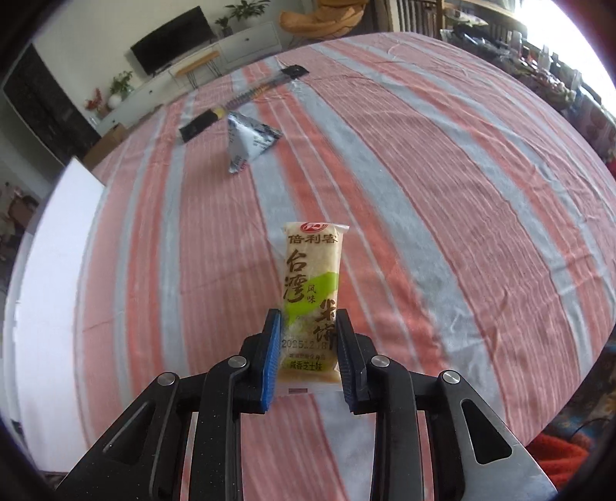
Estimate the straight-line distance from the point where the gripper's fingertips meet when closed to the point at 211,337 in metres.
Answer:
0.072

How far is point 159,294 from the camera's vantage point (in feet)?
0.579

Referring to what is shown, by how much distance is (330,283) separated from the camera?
0.115 metres

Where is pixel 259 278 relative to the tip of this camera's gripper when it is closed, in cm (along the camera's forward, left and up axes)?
(3.1, 3.2, 2.1)

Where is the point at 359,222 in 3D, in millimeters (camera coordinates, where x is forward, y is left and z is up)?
(160, -38, 23)

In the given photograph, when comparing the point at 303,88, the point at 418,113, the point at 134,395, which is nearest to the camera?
the point at 134,395

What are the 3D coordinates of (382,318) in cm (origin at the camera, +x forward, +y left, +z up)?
(12.9, -4.5, -3.7)

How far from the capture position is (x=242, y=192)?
0.201 m

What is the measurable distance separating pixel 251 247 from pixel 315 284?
75 millimetres

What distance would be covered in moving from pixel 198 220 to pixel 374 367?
0.189m

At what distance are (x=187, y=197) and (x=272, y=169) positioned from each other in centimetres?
9.6

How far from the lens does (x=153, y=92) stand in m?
1.752

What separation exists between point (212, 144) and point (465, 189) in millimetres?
277

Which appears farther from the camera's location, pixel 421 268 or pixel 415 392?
pixel 421 268

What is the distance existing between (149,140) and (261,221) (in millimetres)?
363

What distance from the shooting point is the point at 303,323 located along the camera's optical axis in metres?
0.109

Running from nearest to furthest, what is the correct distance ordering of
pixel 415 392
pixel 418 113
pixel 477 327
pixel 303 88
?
pixel 415 392 → pixel 477 327 → pixel 418 113 → pixel 303 88

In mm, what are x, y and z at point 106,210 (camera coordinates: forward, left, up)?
(278, 320, 71)

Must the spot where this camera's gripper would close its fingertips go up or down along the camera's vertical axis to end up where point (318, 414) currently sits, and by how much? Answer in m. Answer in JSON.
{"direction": "down", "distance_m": 0.054}

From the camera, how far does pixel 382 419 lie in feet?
0.170

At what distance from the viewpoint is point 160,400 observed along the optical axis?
0.053m

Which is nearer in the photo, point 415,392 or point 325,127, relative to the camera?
point 415,392

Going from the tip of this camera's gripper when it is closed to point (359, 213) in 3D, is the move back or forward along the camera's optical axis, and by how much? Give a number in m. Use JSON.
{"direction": "forward", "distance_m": 0.034}

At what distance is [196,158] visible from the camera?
9.93 inches

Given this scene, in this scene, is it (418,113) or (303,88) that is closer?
(418,113)

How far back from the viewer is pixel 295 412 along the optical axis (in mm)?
116

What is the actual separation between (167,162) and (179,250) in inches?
6.65
